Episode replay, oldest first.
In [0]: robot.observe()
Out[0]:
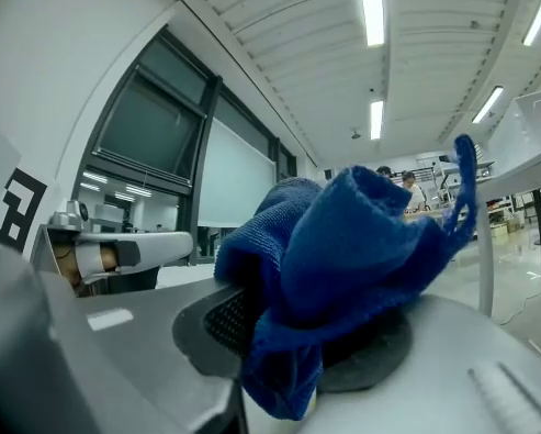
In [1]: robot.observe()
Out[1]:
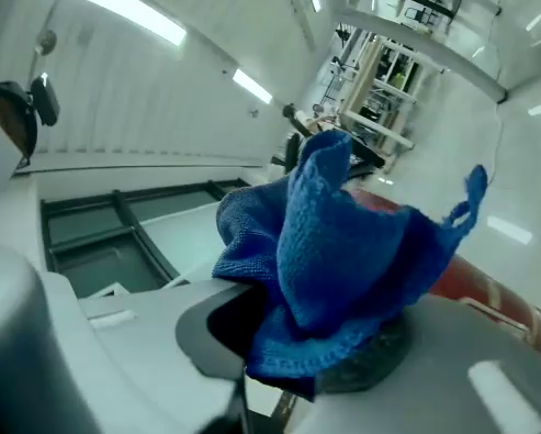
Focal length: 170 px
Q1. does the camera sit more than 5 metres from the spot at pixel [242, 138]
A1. nope

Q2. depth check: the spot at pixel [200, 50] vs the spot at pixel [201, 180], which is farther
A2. The spot at pixel [201, 180].

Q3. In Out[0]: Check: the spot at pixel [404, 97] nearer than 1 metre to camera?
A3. nope

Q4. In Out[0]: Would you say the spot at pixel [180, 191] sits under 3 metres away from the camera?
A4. yep

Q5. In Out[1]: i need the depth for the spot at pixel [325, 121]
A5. About 1.5 metres from the camera.

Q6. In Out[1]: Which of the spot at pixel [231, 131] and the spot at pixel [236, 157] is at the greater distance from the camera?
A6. The spot at pixel [236, 157] is deeper.

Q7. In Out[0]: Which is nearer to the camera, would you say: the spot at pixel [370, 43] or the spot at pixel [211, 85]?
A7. Should be the spot at pixel [370, 43].

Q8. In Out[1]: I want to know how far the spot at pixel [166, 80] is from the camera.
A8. Roughly 1.5 metres.

